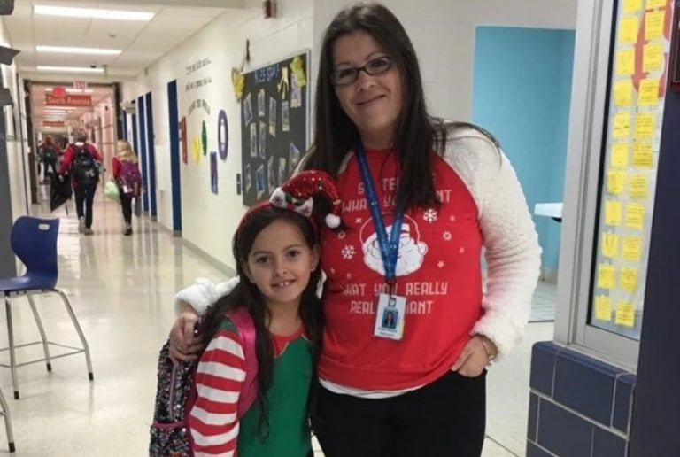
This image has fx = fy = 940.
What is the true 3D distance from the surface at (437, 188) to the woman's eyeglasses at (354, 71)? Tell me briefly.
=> 0.31 metres or so.
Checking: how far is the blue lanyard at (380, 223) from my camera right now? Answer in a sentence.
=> I'd say 2.06 metres.
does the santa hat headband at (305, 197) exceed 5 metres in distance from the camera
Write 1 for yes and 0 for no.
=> 0
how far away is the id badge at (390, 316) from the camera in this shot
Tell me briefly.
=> Estimated at 2.02 metres.
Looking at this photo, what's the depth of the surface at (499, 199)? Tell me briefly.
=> 2.07 metres, roughly.
